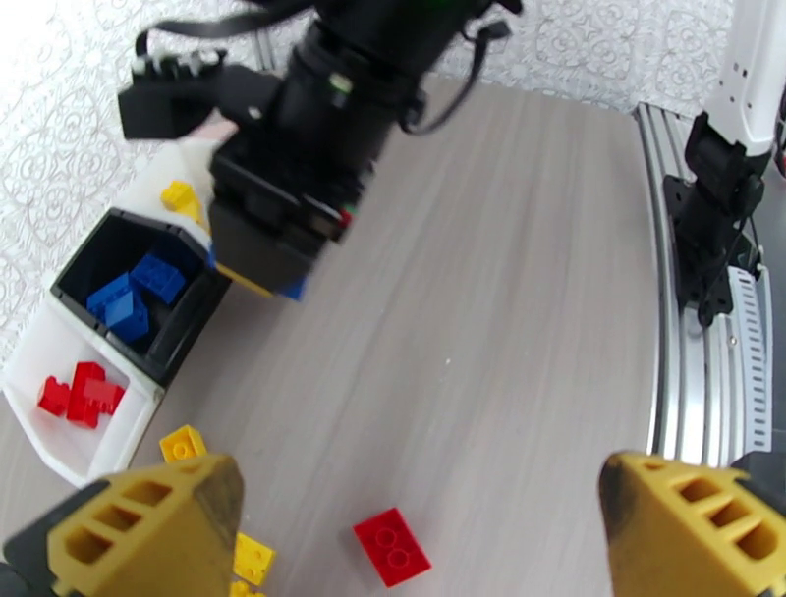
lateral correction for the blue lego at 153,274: Left
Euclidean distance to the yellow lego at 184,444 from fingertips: 9.9 inches
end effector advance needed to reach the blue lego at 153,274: 10.3 inches
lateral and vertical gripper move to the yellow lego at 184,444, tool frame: Left by 6.9 inches, down by 5.5 inches
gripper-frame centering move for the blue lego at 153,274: Left by 10.4 inches, down by 2.7 inches
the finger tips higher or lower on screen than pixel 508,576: Higher
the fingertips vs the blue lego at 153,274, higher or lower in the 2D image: Lower
